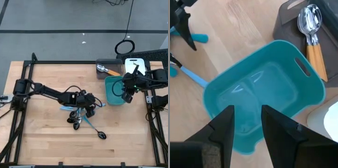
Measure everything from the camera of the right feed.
Q1. Which side of the fingers is the teal bin seen at 270,93 on, and how far over?
A1. Maybe 7 centimeters right.

Q2. After a 54 centimeters push forward along its pointing axis, is the end effector still shy of the teal bin seen at 270,93? (yes/no)
A2. No.

